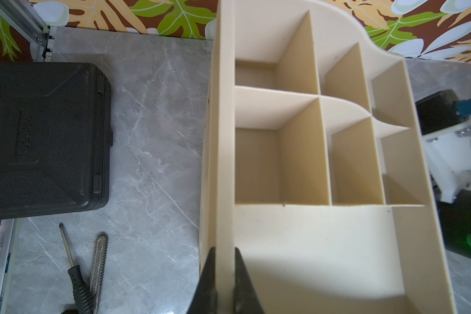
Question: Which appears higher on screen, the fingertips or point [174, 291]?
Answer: the fingertips

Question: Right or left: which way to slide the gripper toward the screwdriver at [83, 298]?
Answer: left

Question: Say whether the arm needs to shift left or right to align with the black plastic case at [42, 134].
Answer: left

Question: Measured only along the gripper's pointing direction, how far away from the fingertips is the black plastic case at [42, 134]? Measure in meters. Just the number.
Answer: 0.197

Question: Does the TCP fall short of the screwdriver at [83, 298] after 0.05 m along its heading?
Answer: yes

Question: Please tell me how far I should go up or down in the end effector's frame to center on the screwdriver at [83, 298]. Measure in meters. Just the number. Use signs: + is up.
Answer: -0.218

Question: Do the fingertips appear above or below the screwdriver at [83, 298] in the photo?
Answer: above

